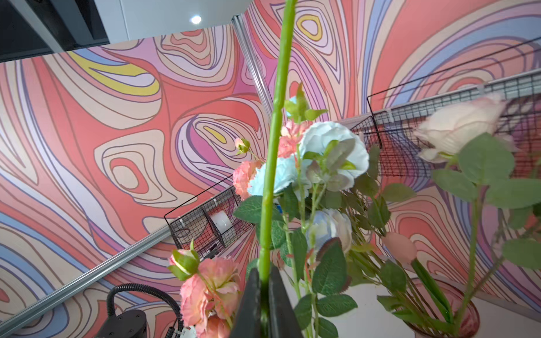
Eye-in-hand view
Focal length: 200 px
Does the spot at column 435, row 129 lie farther from the camera than the spot at column 210, row 185? Yes or no?
Answer: No.
The spot at column 57, row 71 — depth?
Answer: It's about 51.0 centimetres away.
What's the distance from my viewpoint to the spot at column 381, row 156?
Answer: Roughly 58.9 centimetres from the viewpoint.
What's the camera's distance to the spot at column 174, row 57?
Answer: Estimated at 66.7 centimetres.
the spot at column 246, row 59 further from lens than the spot at column 370, row 78
Yes or no?
Answer: Yes.
What is the direct line distance between the spot at column 370, row 78 and the spot at column 381, row 156?
Answer: Looks like 20.8 centimetres.
Can you estimate how far the spot at column 57, row 71 is from the spot at column 246, row 59?
Answer: It comes to 60.2 centimetres.
